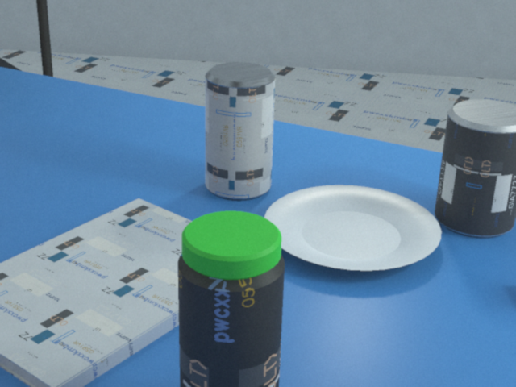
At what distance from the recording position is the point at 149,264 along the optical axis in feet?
2.28

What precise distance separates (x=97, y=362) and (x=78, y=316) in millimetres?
57

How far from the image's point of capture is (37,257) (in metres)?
0.70

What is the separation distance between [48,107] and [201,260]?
63.1 centimetres

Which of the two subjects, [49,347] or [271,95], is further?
[271,95]

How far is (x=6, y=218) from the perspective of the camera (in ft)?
2.57

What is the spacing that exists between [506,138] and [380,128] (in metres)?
2.11

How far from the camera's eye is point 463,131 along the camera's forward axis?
2.419ft

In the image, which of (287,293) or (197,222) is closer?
(197,222)

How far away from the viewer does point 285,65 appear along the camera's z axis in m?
3.39

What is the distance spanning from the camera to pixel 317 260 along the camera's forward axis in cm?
70.5

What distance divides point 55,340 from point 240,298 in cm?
19.2

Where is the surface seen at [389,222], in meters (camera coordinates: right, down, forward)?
(0.122, 0.027, 0.789)

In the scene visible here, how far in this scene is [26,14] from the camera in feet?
11.19

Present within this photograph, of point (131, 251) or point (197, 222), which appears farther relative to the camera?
point (131, 251)

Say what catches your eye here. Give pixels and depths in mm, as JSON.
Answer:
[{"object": "plate", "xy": [354, 227], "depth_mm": 778}]

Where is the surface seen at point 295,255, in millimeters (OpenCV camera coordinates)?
(31, 52, 711)

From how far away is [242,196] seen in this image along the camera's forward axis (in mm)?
822
